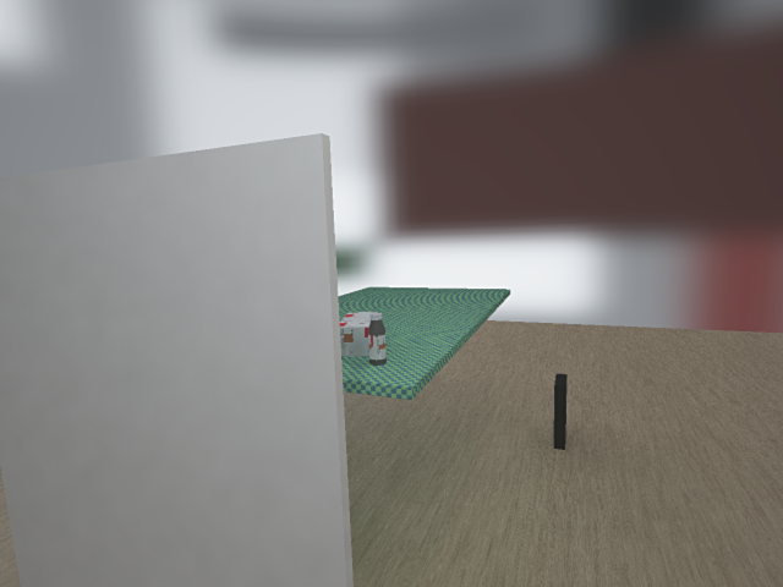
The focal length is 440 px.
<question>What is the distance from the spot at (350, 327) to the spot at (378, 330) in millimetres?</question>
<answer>118</answer>
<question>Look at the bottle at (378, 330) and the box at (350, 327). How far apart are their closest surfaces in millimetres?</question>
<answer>46</answer>
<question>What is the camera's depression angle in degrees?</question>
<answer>8</answer>
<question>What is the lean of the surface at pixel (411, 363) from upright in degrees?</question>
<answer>90</answer>
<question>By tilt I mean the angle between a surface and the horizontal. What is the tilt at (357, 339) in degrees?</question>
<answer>90</answer>
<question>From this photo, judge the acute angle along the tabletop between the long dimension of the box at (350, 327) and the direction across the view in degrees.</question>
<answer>87</answer>
